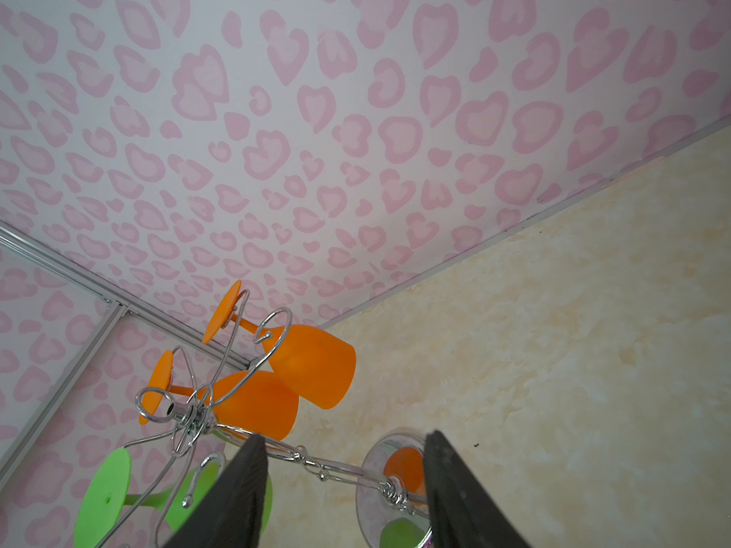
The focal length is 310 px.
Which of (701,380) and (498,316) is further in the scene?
(498,316)

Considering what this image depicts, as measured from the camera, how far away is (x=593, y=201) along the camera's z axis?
19.58 inches

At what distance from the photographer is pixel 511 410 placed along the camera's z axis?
41.0 cm

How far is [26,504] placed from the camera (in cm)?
53.3

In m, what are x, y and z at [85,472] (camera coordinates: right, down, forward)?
(-0.610, 0.403, 0.613)

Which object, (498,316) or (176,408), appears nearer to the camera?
(176,408)

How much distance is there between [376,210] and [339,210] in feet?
0.233

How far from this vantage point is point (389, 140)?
499mm

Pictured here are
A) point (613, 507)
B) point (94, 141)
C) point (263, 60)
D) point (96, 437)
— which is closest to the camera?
point (613, 507)

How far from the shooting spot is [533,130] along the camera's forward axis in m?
0.481

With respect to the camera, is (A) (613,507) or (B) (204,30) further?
(B) (204,30)

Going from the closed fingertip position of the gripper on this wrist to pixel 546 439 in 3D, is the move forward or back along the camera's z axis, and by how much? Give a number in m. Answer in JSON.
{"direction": "forward", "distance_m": 0.277}

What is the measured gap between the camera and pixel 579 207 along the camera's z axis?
506 millimetres

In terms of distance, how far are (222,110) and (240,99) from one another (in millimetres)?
37

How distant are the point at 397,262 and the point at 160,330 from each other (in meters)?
0.703

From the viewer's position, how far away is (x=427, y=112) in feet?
1.534

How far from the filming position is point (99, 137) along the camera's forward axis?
511 millimetres

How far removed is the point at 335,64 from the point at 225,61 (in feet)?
0.528

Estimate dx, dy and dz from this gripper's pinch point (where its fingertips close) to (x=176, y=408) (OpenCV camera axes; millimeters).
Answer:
(-150, 55, 151)

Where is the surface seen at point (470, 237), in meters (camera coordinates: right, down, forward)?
(0.201, -0.066, 0.615)

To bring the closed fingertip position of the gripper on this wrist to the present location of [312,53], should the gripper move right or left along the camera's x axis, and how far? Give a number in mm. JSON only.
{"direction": "left", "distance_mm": 67}

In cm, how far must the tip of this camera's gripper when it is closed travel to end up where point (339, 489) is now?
49.7

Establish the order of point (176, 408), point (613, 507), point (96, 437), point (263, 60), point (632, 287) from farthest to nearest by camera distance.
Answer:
point (96, 437), point (263, 60), point (632, 287), point (613, 507), point (176, 408)

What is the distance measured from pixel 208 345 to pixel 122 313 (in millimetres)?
241

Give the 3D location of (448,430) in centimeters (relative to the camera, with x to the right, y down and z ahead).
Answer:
(11.5, 20.8, 44.5)

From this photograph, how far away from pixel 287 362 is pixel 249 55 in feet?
1.325

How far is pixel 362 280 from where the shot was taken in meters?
0.711
